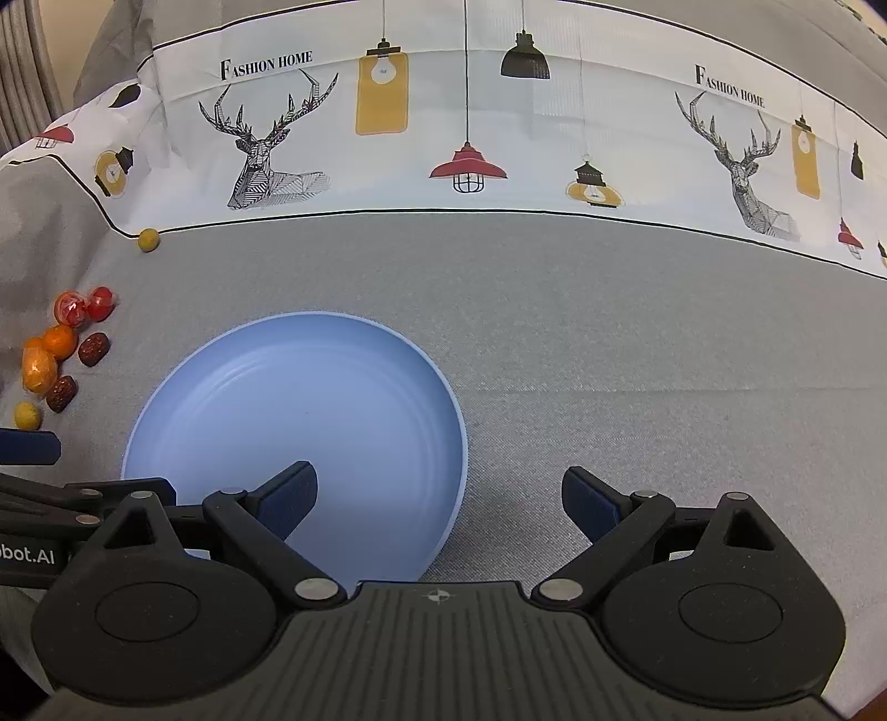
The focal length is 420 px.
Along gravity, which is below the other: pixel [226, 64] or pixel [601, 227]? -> Pixel [601, 227]
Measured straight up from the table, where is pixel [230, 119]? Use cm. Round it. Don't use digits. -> Eight centimetres
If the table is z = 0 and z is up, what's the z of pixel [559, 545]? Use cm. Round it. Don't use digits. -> Zero centimetres
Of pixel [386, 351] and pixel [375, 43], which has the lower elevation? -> Pixel [386, 351]
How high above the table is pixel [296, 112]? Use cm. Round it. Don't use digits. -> Seven centimetres
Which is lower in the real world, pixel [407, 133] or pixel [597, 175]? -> Pixel [597, 175]
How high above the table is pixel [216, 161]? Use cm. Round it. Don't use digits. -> Three centimetres
